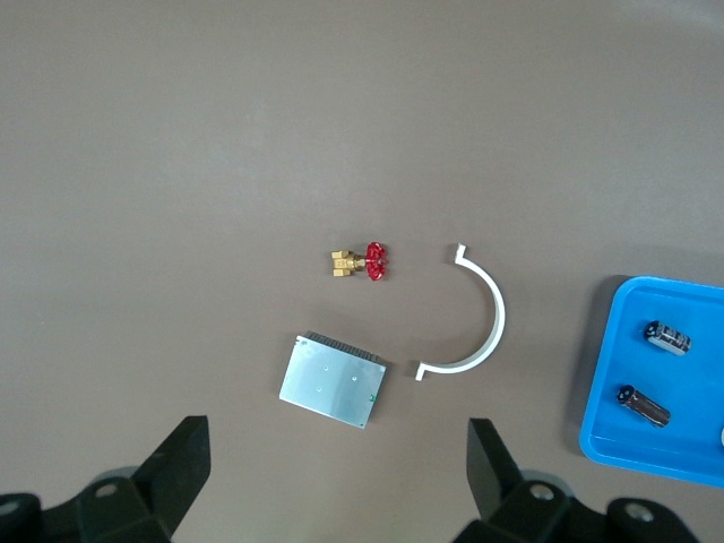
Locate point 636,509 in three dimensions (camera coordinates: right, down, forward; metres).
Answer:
(0.059, 0.051, 0.095)

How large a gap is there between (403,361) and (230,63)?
0.48m

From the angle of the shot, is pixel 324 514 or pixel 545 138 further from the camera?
pixel 324 514

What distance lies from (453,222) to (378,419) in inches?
12.09

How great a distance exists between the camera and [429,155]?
0.59 m

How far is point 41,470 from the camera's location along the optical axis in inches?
28.33

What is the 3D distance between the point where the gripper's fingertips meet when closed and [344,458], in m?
0.54

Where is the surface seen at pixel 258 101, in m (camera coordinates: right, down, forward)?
(-0.149, -0.244, 0.609)

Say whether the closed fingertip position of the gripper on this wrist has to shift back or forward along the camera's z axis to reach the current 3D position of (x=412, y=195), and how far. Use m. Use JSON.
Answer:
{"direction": "forward", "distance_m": 0.440}

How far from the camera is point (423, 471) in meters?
0.65

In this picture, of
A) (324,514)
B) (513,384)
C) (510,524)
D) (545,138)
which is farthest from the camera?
(324,514)

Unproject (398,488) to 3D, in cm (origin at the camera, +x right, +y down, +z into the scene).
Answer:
(5.0, 32.1, 66.1)

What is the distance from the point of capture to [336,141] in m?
0.60

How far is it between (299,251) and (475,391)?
1.063 feet

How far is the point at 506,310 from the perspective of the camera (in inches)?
24.05

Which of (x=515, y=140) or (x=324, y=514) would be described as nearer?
(x=515, y=140)

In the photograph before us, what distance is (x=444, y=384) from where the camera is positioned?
0.63 meters

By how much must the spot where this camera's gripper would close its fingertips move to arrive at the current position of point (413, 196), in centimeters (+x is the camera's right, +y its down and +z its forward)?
(7.6, -17.2, 44.0)

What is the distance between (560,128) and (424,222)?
0.21 meters

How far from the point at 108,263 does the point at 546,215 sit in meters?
0.64

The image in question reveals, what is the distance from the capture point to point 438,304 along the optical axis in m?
0.62

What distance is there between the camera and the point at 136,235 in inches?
25.68

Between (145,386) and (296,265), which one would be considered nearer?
(296,265)

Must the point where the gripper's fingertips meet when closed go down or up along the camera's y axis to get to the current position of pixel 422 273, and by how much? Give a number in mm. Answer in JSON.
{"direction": "up", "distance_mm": 67}

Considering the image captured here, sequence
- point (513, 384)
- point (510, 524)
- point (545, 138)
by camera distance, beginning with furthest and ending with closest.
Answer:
point (513, 384)
point (545, 138)
point (510, 524)

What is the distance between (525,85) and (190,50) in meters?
0.46

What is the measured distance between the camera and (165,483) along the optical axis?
0.12 m
